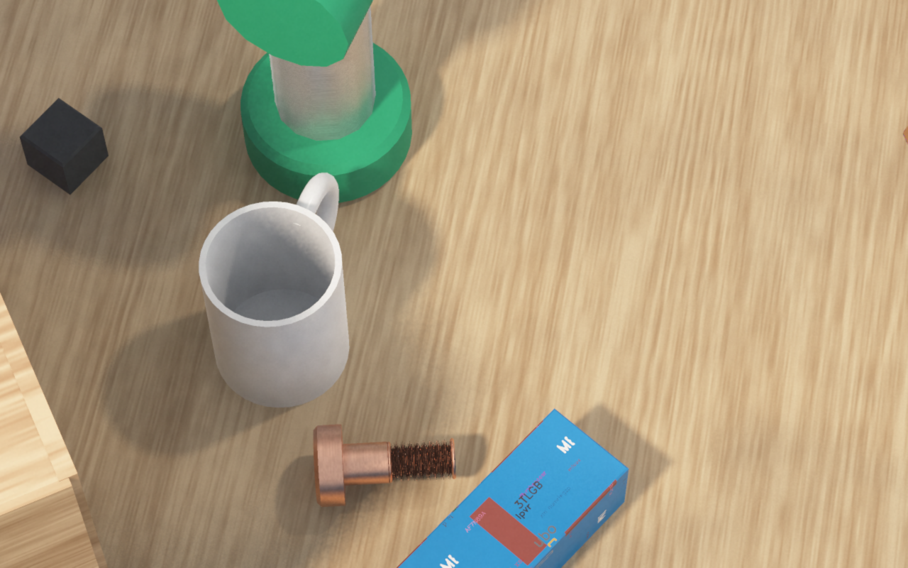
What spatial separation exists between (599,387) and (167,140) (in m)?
0.256

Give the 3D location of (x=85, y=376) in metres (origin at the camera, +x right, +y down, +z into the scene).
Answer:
(-0.177, 0.045, 1.247)

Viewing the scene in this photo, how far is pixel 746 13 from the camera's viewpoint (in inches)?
52.96

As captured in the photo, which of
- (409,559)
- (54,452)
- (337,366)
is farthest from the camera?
(337,366)

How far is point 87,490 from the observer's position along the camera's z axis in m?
1.218

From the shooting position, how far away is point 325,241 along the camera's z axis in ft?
3.929

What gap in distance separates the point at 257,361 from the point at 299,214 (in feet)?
0.231

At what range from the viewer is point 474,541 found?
1.163 metres

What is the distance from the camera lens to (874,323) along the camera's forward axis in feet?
4.129

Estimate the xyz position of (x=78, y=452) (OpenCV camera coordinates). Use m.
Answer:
(-0.178, 0.080, 1.228)

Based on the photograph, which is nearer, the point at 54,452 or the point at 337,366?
the point at 54,452

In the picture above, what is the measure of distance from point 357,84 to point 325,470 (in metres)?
0.189

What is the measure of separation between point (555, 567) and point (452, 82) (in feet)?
0.901

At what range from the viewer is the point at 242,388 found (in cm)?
123.1

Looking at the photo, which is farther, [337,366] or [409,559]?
[337,366]

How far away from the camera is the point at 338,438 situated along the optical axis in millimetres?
1190

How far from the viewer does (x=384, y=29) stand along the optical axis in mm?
1342
